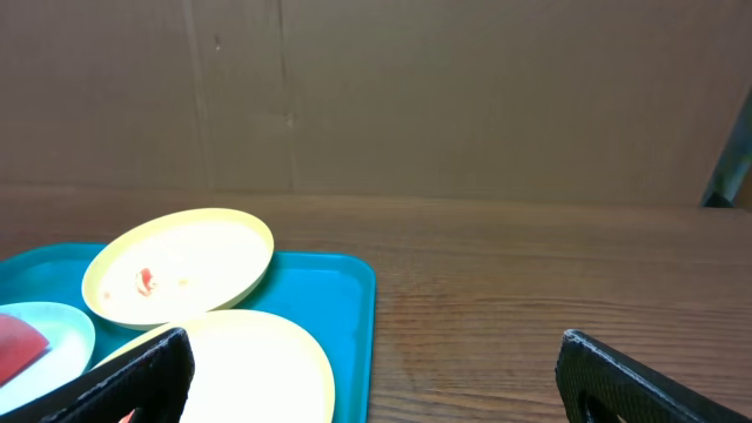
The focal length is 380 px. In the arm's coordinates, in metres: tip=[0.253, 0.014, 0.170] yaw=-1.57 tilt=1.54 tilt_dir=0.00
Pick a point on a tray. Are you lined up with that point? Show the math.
Tray: pixel (341, 282)
Going straight down, the gripper lands: below the picture
Offset right in the picture: about -0.035 m
Offset up in the picture: about 0.266 m
Picture right, in the arm's axes = (cos(yaw), sin(yaw)) = (cos(-1.57), sin(-1.57)) = (0.001, -1.000)
Picture up, in the arm's axes = (-sin(yaw), cos(yaw)) = (1.000, 0.001)
Move = offset right * picture right + offset up * picture up = -0.035 * (0.001, -1.000) + 0.266 * (1.000, 0.001) = (0.266, 0.035) m
New position = tip + move = (0.253, 0.014) + (0.266, 0.035) = (0.519, 0.049) m
Length of the move = sqrt(0.266^2 + 0.035^2) = 0.268 m
Lined up (within 0.02 m)? 0.268 >= 0.02, so no
